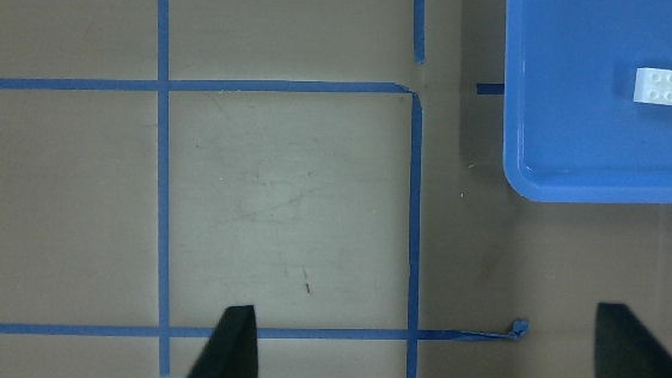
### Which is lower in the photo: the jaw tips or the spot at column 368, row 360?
The spot at column 368, row 360

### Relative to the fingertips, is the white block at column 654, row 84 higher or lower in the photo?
Higher

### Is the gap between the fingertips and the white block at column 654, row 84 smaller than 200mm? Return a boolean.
False

